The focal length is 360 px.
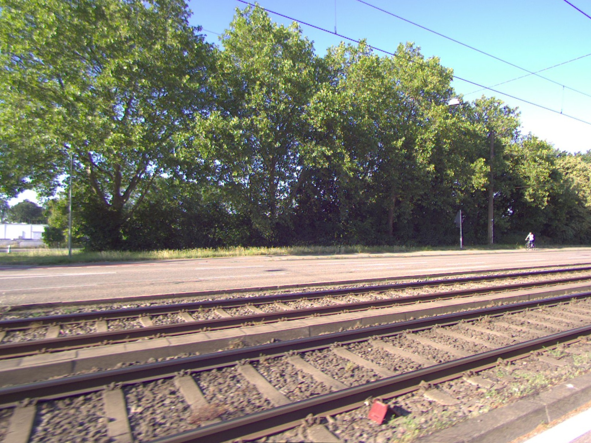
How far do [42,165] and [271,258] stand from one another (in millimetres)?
14536

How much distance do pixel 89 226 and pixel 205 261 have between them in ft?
39.0

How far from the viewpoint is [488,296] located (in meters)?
7.75

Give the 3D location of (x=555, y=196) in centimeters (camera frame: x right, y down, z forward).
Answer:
(2864, -266, 3974)

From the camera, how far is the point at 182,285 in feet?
31.0

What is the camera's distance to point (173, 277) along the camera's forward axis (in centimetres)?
1102

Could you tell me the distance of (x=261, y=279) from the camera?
35.0 ft

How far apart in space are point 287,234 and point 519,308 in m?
23.7

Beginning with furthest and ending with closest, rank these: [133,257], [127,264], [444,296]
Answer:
[133,257] > [127,264] > [444,296]

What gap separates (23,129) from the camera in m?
19.4

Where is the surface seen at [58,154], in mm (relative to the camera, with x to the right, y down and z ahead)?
(-16271, -4393, 25177)

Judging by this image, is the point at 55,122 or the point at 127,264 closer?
the point at 127,264

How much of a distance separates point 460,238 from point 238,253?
26.3 meters

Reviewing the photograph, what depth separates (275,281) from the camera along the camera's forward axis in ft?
33.5

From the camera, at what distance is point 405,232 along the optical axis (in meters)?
35.7

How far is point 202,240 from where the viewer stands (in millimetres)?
27605

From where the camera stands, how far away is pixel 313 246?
1026 inches

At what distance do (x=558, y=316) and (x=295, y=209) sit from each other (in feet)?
88.9

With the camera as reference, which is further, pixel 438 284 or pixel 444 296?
pixel 438 284

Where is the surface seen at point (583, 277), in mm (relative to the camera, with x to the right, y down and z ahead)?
(9429, 1777, 11802)

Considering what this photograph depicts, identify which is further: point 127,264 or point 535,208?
point 535,208

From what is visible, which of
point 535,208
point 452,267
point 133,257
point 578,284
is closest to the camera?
point 578,284

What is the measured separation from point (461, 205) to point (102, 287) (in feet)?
113
